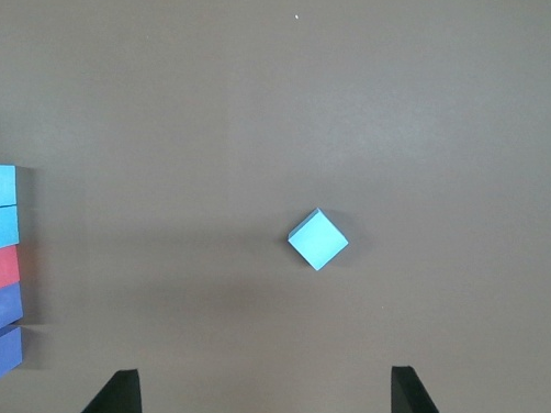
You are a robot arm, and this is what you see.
camera range to the lone blue foam cube at (317, 238) = 59 centimetres.
camera range to the surface at (366, 304) = 65 centimetres.
camera range to the surface at (449, 116) = 61 centimetres.
